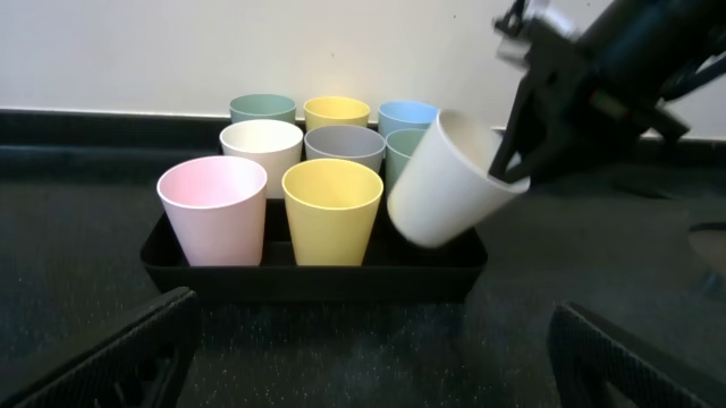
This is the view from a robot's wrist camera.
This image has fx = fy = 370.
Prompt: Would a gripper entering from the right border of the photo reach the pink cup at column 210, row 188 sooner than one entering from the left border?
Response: no

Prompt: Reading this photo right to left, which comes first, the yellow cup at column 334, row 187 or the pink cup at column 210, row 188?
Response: the yellow cup

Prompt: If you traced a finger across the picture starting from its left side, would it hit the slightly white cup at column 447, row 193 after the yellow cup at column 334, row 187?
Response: yes

